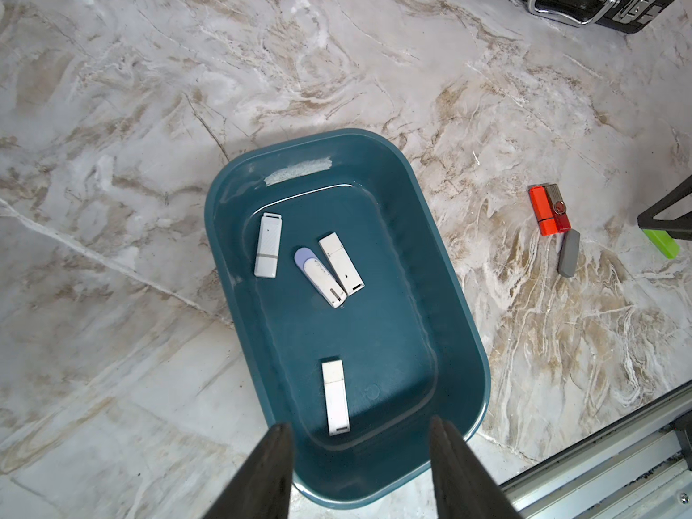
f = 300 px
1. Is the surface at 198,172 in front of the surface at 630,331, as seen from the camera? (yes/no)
yes
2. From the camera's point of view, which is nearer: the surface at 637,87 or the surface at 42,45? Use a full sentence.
Checking the surface at 637,87 against the surface at 42,45, the one with less depth is the surface at 42,45.
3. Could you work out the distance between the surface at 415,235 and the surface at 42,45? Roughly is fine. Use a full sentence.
Measured point to point, the surface at 415,235 and the surface at 42,45 are 0.36 m apart.
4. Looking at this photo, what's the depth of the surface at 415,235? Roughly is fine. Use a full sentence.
The depth of the surface at 415,235 is 0.27 m.
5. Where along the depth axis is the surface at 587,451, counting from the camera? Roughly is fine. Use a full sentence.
The picture puts the surface at 587,451 at a depth of 0.29 m.
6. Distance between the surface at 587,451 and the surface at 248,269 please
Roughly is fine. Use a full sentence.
The surface at 587,451 and the surface at 248,269 are 0.38 m apart.
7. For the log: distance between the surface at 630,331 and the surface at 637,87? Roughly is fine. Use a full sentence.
The estimated distance from the surface at 637,87 to the surface at 630,331 is 0.34 m.
